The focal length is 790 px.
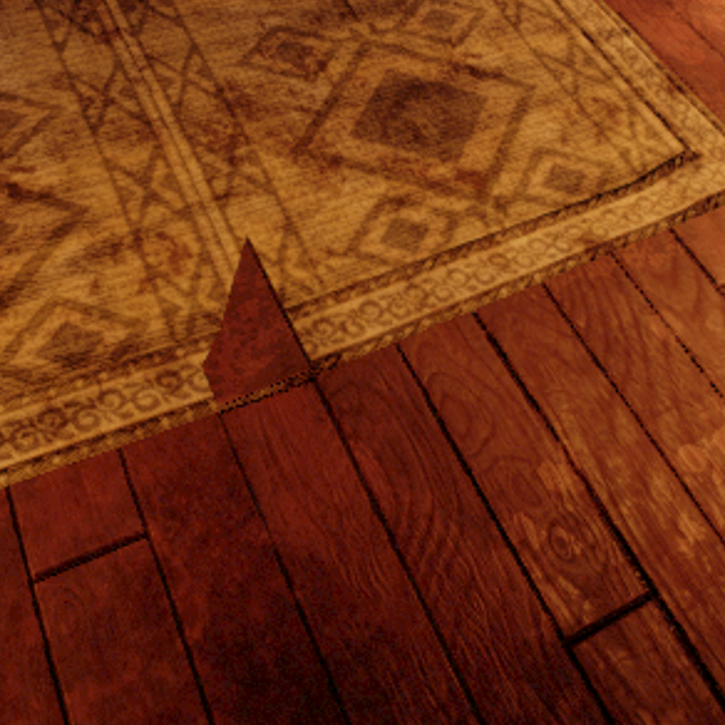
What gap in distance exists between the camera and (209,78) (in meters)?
2.36

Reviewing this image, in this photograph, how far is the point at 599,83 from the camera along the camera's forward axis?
268 cm

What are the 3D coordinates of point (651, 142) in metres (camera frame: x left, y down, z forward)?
(-0.94, -0.73, 2.60)

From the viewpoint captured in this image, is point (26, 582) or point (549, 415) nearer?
point (26, 582)

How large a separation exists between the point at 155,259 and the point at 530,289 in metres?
1.04

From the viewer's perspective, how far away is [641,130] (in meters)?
2.61

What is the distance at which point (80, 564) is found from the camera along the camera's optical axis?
5.74 ft

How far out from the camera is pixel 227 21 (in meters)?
2.48

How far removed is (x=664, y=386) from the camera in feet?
7.31

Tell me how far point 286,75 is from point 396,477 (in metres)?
1.30

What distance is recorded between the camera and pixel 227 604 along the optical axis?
1780 millimetres

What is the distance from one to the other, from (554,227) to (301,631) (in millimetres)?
1316

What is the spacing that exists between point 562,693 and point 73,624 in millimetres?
1020

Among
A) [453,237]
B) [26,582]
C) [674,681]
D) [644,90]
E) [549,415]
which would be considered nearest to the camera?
[26,582]

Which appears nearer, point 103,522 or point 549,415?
point 103,522

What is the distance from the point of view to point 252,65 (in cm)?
241

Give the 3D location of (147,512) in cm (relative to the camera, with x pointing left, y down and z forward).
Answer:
(48, 32, 182)

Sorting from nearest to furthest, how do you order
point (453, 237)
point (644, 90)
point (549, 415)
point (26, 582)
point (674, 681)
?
1. point (26, 582)
2. point (674, 681)
3. point (549, 415)
4. point (453, 237)
5. point (644, 90)

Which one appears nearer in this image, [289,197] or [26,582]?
[26,582]

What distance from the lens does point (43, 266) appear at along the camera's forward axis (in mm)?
1979

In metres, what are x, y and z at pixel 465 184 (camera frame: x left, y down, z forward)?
(-0.31, -0.55, 2.37)

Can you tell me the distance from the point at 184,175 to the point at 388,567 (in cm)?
116

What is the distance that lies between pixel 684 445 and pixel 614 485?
0.24 metres
